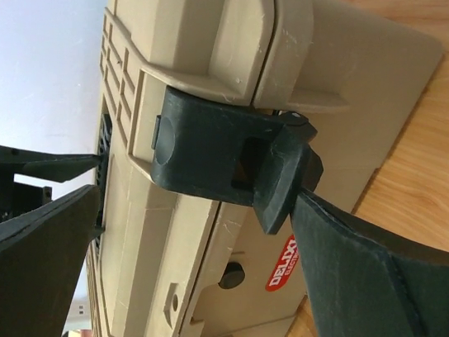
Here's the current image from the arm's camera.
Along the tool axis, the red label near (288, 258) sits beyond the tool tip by 31mm.
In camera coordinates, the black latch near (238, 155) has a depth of 154mm.
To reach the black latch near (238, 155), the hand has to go right.
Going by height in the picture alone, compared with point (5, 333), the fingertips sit higher.
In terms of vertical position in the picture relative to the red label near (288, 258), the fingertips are further up.
